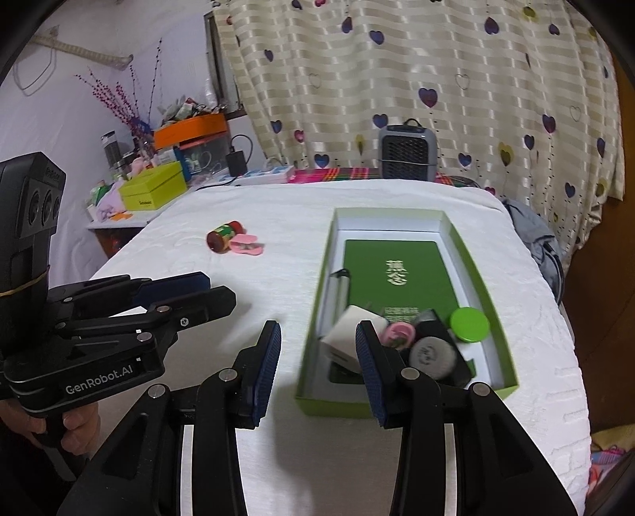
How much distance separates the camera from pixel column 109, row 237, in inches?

Around 34.5 inches.

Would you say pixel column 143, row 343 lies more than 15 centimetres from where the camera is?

No.

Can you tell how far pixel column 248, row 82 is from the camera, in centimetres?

Around 63.6 centimetres.

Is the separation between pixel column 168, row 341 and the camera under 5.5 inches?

Yes.

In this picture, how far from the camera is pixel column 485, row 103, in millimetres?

Around 461 millimetres.

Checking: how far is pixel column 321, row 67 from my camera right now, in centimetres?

Around 54.9 centimetres.

